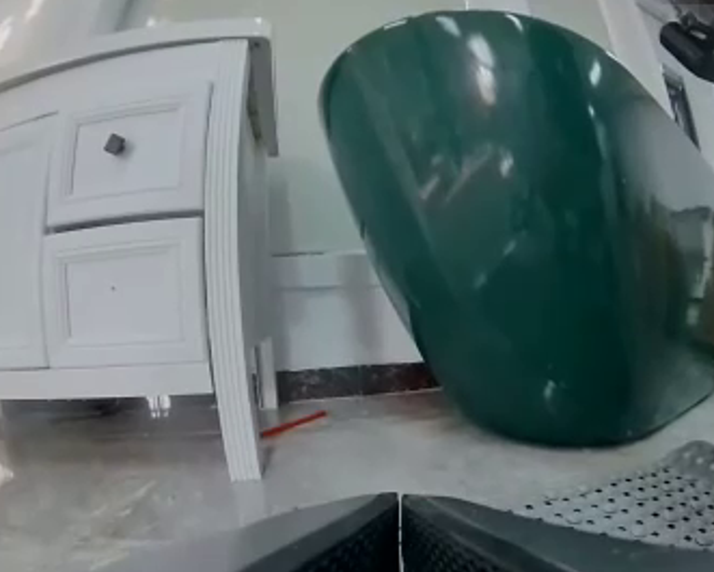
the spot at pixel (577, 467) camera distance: 0.390 metres
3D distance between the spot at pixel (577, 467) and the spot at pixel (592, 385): 0.134 metres
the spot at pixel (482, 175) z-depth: 0.421 metres
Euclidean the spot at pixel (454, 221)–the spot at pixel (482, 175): 0.078 metres
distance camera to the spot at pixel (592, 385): 0.423 metres
